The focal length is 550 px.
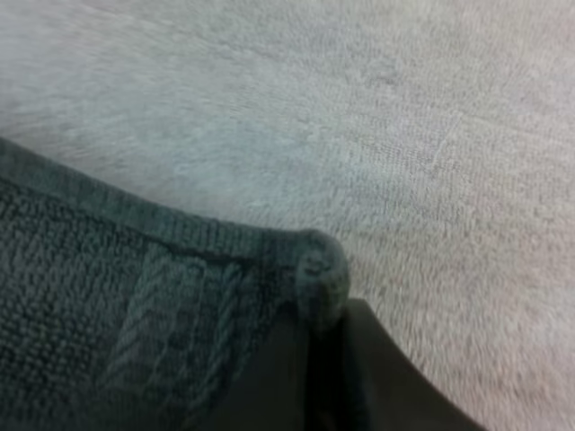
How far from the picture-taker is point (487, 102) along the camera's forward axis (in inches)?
10.23

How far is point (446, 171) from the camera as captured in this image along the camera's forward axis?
244 mm

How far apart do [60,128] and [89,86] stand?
23 millimetres

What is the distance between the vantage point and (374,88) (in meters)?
0.255

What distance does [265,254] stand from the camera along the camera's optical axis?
0.682 feet

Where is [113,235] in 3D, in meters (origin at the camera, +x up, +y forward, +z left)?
(-0.005, 0.215, 0.070)

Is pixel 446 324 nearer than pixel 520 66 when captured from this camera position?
Yes

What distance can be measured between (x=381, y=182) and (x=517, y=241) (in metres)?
0.063

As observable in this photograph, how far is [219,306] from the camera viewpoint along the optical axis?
205 mm

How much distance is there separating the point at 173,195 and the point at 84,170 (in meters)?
0.037

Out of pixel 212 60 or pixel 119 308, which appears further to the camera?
pixel 212 60

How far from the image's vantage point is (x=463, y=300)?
0.224 metres

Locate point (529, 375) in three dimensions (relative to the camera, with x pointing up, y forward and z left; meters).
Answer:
(-0.060, 0.216, -0.092)

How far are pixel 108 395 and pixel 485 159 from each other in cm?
18.4

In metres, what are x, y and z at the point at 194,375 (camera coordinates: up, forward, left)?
(-0.054, 0.194, 0.035)

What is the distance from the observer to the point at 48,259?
209 mm

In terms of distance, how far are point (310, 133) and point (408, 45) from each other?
70mm

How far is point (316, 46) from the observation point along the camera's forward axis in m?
0.259

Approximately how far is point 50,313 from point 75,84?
99mm

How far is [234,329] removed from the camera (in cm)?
20.0
